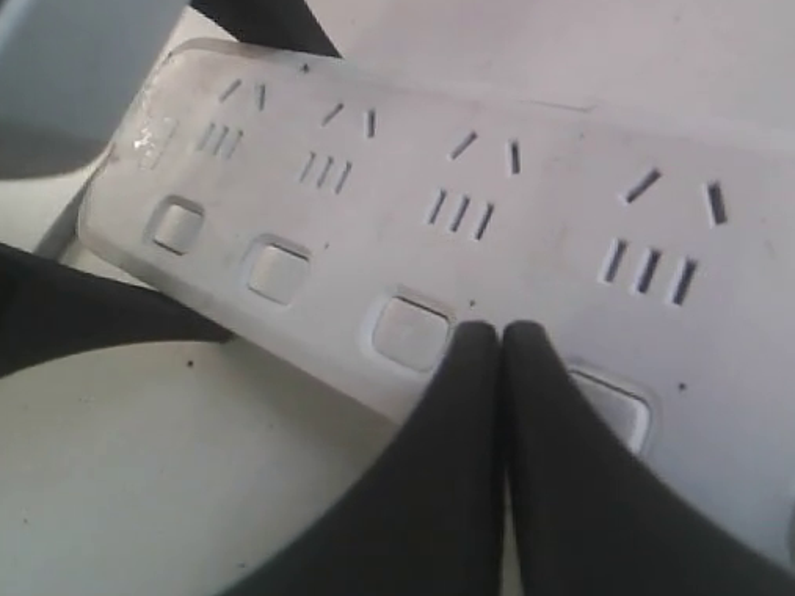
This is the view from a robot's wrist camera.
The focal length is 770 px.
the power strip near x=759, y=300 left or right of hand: right
